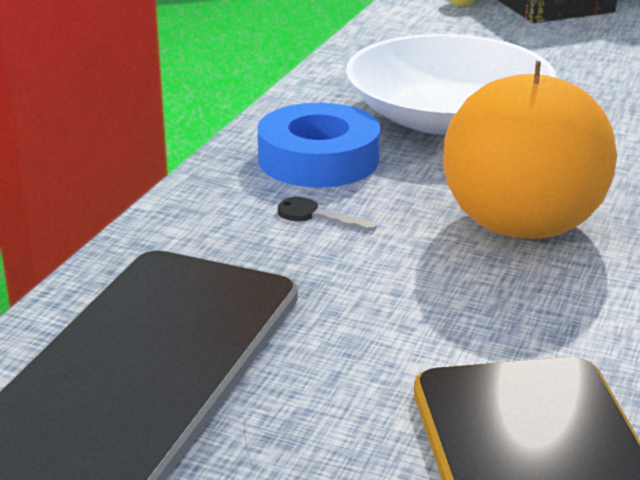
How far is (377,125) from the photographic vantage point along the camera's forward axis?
620 mm

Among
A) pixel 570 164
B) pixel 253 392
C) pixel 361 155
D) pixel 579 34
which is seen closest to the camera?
pixel 253 392

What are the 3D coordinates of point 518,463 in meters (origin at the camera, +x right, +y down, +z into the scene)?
(0.068, 0.077, 0.405)

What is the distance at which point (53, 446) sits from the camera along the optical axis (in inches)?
16.24

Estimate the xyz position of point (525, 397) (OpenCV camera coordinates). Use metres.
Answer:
(0.076, 0.058, 0.437)

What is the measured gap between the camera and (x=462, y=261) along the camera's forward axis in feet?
1.763

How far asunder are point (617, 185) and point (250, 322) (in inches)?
8.91

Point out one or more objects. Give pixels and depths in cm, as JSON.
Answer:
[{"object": "bowl", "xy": [433, 75], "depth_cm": 70.7}]

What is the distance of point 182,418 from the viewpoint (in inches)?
16.78

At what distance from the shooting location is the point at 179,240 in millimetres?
553

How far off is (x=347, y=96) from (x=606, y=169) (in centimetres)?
21.5

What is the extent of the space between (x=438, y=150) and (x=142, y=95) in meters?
1.556

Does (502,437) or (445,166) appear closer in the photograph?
(502,437)

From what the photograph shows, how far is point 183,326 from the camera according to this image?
1.565ft

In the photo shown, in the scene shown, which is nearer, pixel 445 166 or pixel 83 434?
pixel 83 434

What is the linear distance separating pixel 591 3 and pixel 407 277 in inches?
14.79

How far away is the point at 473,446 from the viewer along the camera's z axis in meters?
0.413

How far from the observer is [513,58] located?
696mm
